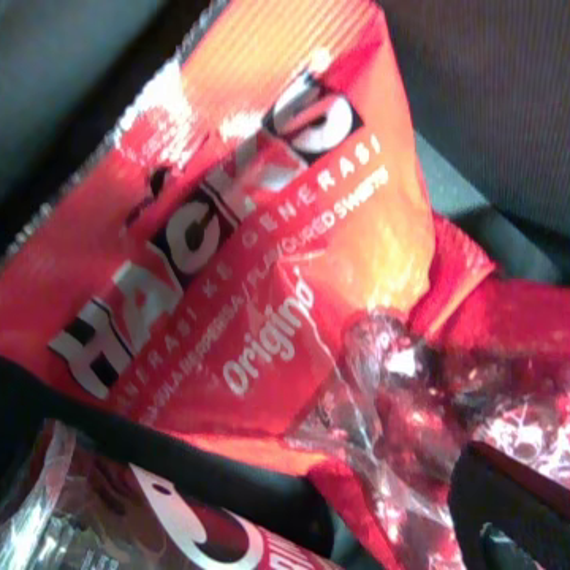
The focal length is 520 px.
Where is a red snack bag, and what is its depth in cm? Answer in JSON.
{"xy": [170, 301], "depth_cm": 10.7}
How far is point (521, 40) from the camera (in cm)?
8.9
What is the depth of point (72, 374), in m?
0.11
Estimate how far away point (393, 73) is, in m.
0.11
